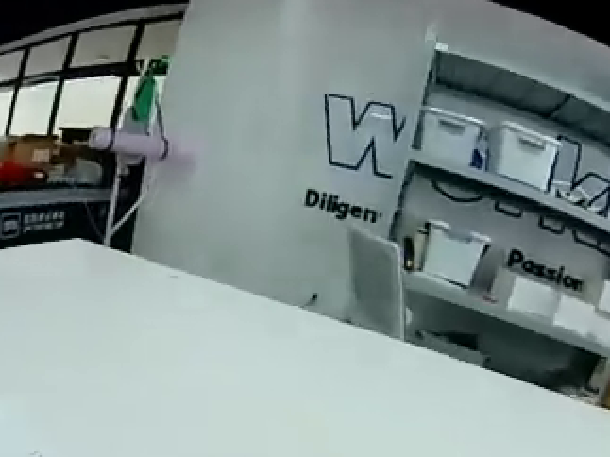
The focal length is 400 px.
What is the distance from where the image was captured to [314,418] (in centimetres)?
39.7

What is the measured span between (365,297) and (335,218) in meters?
1.147

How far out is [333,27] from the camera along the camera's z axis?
7.744ft

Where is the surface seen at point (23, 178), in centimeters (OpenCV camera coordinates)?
(-157.3, -36.7, 184.9)

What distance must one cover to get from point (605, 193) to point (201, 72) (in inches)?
106.03

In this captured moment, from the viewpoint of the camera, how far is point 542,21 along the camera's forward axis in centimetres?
201.3

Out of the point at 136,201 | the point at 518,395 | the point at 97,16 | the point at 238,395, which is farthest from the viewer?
the point at 97,16

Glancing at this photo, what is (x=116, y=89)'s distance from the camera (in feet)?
11.243

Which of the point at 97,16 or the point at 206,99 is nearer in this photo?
the point at 206,99

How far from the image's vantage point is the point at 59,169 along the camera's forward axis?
7.078ft

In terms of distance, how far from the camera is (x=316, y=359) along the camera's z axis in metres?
0.556

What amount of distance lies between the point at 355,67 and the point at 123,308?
220.0 centimetres

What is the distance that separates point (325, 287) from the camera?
2435mm

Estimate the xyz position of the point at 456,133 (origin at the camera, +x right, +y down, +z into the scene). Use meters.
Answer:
(0.690, -0.465, 1.728)

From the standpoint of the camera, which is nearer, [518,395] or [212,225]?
[518,395]

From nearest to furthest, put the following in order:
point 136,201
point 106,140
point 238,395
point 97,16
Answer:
point 238,395 → point 106,140 → point 136,201 → point 97,16

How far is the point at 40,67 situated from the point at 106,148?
3.296m

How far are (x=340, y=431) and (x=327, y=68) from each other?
92.97 inches

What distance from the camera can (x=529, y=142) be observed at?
1.501 meters

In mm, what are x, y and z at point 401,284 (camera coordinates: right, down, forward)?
(260, 146, 1045)

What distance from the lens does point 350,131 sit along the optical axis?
7.847 ft

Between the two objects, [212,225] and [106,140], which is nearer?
[106,140]

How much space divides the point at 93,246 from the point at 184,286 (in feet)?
1.092
